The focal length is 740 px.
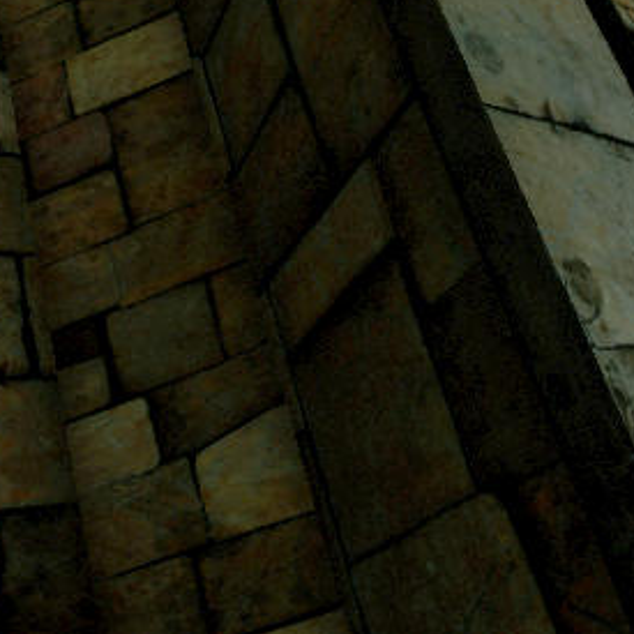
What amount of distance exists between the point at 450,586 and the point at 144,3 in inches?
87.9

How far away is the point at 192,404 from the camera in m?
2.07

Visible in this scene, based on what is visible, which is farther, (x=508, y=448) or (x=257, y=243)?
(x=257, y=243)

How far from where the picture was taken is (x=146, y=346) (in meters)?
2.18

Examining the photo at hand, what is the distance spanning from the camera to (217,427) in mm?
2020

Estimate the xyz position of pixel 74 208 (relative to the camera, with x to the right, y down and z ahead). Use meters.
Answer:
(-0.77, -0.33, 2.46)

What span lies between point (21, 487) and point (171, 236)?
0.85 meters

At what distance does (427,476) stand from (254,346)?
757mm

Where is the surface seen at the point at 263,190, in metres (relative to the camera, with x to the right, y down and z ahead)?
(-0.14, -0.34, 2.12)

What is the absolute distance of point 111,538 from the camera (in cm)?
198

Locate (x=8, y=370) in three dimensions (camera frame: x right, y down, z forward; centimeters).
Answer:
(-89, 16, 217)

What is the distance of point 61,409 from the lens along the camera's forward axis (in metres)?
2.18

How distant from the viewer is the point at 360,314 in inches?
67.3

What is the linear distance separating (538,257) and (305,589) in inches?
40.7

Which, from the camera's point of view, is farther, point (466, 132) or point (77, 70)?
point (77, 70)

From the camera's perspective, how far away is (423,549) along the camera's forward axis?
149 cm

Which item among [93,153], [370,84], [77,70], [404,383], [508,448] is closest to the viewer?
[508,448]

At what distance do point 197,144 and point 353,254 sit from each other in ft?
2.98

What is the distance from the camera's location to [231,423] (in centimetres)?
201

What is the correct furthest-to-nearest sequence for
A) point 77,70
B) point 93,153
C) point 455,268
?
1. point 77,70
2. point 93,153
3. point 455,268

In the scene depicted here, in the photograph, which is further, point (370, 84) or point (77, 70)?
point (77, 70)

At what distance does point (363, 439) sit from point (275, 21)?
1146 mm

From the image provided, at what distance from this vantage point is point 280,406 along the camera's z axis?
1.99 m
